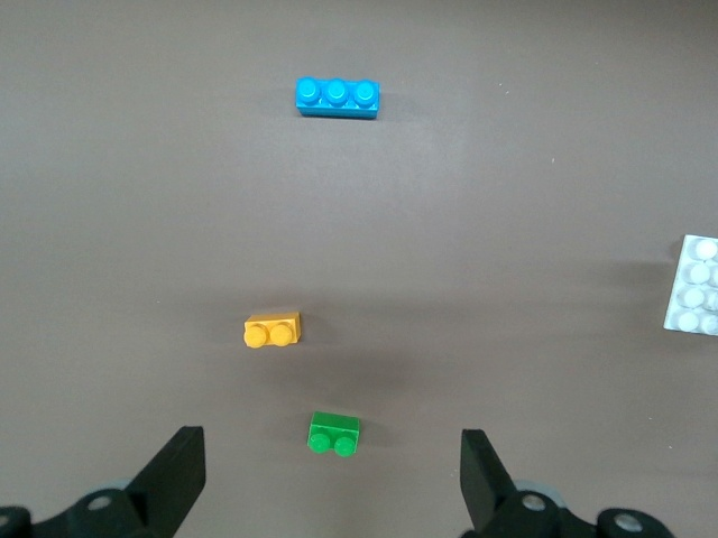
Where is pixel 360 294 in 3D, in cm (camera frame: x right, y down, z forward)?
(-0.2, 2.6, 56.4)

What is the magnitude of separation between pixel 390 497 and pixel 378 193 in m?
0.420

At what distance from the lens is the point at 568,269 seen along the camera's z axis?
56.3cm

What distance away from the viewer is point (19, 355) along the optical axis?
568 millimetres

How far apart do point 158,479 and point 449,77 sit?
1.734 ft

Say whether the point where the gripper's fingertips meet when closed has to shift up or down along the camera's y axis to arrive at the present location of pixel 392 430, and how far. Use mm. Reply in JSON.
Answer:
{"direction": "down", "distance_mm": 152}

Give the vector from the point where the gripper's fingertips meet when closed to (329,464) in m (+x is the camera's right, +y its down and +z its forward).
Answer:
(-0.036, 0.202, 0.435)

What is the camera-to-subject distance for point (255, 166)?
0.537m

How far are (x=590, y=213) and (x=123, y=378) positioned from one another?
25.50 inches

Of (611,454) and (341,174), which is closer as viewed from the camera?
(341,174)

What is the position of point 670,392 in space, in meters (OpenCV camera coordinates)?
(0.423, 0.164, 0.591)

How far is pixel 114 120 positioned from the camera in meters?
0.526

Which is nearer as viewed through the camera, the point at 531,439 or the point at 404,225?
the point at 404,225

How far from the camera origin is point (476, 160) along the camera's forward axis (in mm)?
541

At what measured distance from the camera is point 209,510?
1.991ft

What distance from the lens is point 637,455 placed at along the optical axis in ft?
1.984

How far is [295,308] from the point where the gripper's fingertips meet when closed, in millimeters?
408

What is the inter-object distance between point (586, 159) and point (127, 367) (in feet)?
2.138

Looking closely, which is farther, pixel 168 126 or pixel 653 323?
pixel 653 323

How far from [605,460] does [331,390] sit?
15.64 inches

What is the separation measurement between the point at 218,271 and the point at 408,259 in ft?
0.802

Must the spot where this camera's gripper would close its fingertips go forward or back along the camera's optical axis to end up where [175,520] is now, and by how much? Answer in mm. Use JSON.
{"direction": "back", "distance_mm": 32}

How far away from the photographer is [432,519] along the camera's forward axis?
614 millimetres

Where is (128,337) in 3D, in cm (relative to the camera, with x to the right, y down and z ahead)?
(-30.7, 8.4, 56.7)

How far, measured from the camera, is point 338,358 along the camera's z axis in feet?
1.890
